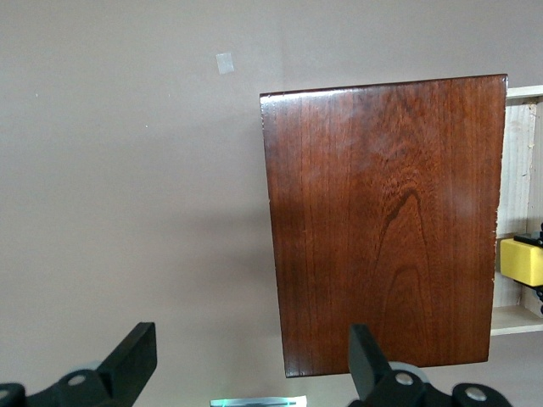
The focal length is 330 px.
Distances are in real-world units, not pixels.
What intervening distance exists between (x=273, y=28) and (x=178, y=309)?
0.522 meters

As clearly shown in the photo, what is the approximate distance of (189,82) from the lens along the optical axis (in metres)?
0.535

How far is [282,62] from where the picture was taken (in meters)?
0.528

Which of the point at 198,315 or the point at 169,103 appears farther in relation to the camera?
the point at 198,315

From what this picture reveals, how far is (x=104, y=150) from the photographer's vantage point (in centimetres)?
55.9

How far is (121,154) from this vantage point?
1.837ft

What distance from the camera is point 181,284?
24.08 inches

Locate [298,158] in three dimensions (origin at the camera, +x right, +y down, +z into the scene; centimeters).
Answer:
(2.6, -5.2, 35.3)

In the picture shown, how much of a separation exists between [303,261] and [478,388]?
286 millimetres

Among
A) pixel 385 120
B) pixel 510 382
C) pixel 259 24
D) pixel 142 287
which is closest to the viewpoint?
pixel 385 120

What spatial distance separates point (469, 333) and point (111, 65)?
64.7 centimetres

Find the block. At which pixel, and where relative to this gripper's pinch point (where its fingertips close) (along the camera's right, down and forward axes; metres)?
[521,260], offset (0.335, 0.008, 0.263)

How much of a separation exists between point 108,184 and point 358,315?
0.462 metres

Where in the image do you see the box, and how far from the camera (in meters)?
(386, 220), 0.368 meters

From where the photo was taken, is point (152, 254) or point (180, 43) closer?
point (180, 43)

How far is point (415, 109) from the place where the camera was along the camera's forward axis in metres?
0.342

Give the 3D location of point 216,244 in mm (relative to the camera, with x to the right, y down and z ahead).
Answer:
(-104, 68, 595)

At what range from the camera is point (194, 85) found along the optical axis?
535mm

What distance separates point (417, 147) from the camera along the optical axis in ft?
1.150
